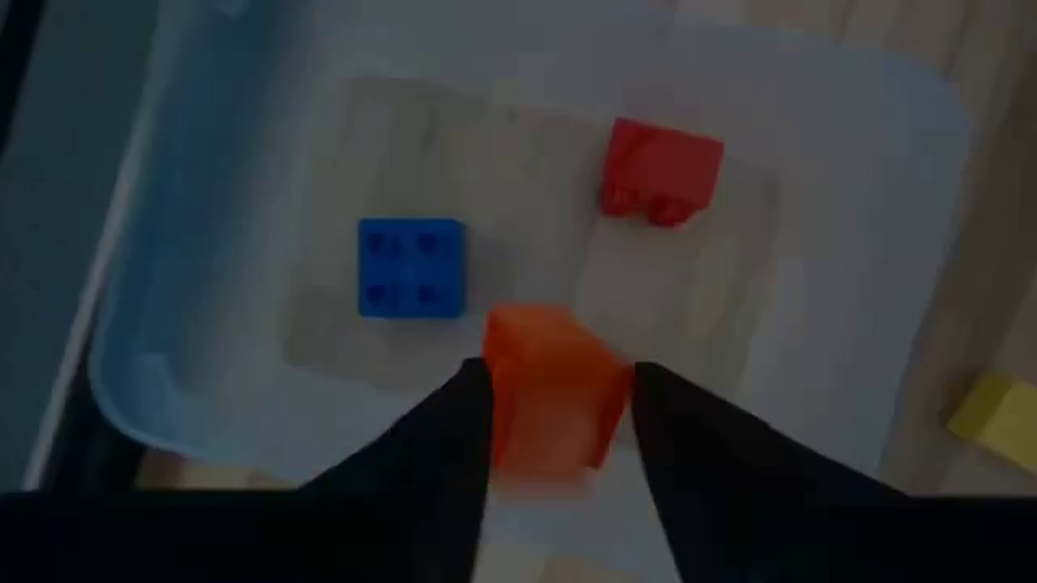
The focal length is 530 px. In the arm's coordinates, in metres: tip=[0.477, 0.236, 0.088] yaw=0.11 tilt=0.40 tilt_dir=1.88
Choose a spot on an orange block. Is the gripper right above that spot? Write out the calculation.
Orange block: at (563, 381)
Where the gripper would land: (570, 387)
Gap right in the image ~ -0.001 m
Gap up in the image ~ 0.002 m
Image right, in the arm's axes = (cos(yaw), sin(yaw)) = (cos(0.11), sin(0.11)) = (0.994, 0.110)
Image up, in the arm's axes = (-sin(yaw), cos(yaw)) = (-0.110, 0.994)
Move = gap right * image right + gap up * image up = -0.001 * (0.994, 0.110) + 0.002 * (-0.110, 0.994) = (-0.001, 0.002) m
New position = tip + move = (0.477, 0.236) + (-0.001, 0.002) = (0.476, 0.238) m
Distance to move = sqrt((-0.001)**2 + 0.002**2) = 0.002 m
Lined up (within 0.02 m)? 0.002 < 0.02, so yes
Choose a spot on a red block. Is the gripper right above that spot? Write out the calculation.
Red block: at (660, 161)
Where the gripper would land: (570, 387)
Gap right in the image ~ 0.025 m
Gap up in the image ~ 0.058 m
Image right, in the arm's axes = (cos(yaw), sin(yaw)) = (cos(0.11), sin(0.11)) = (0.994, 0.110)
Image up, in the arm's axes = (-sin(yaw), cos(yaw)) = (-0.110, 0.994)
Move = gap right * image right + gap up * image up = 0.025 * (0.994, 0.110) + 0.058 * (-0.110, 0.994) = (0.018, 0.060) m
New position = tip + move = (0.477, 0.236) + (0.018, 0.060) = (0.495, 0.296) m
Distance to move = sqrt(0.018**2 + 0.060**2) = 0.063 m
Lined up (within 0.02 m)? 0.063 >= 0.02, so no
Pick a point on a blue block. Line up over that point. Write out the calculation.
Blue block: at (412, 248)
Where the gripper would land: (570, 387)
Gap right in the image ~ -0.048 m
Gap up in the image ~ 0.037 m
Image right, in the arm's axes = (cos(yaw), sin(yaw)) = (cos(0.11), sin(0.11)) = (0.994, 0.110)
Image up, in the arm's axes = (-sin(yaw), cos(yaw)) = (-0.110, 0.994)
Move = gap right * image right + gap up * image up = -0.048 * (0.994, 0.110) + 0.037 * (-0.110, 0.994) = (-0.052, 0.031) m
New position = tip + move = (0.477, 0.236) + (-0.052, 0.031) = (0.425, 0.267) m
Distance to move = sqrt((-0.052)**2 + 0.031**2) = 0.061 m
Lined up before moving (within 0.02 m)? 0.061 >= 0.02, so no
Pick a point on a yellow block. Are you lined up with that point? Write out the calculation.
Yellow block: at (995, 418)
Where the gripper would land: (570, 387)
Gap right in the image ~ 0.133 m
Gap up in the image ~ -0.018 m
Image right, in the arm's axes = (cos(yaw), sin(yaw)) = (cos(0.11), sin(0.11)) = (0.994, 0.110)
Image up, in the arm's axes = (-sin(yaw), cos(yaw)) = (-0.110, 0.994)
Move = gap right * image right + gap up * image up = 0.133 * (0.994, 0.110) + (-0.018) * (-0.110, 0.994) = (0.134, -0.003) m
New position = tip + move = (0.477, 0.236) + (0.134, -0.003) = (0.611, 0.233) m
Distance to move = sqrt(0.134**2 + (-0.003)**2) = 0.134 m
Lined up (within 0.02 m)? 0.134 >= 0.02, so no
